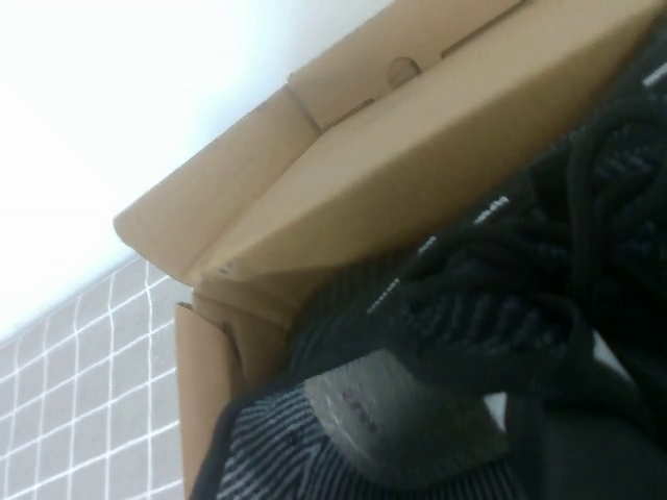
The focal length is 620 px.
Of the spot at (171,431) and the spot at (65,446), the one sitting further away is the spot at (65,446).
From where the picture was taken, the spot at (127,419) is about 47.7 centimetres away.
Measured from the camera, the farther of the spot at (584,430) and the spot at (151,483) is the spot at (151,483).
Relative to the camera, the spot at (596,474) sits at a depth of 7.0 centimetres.
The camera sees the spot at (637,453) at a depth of 7.4 centimetres.
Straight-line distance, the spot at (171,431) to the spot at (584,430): 40.2 centimetres.
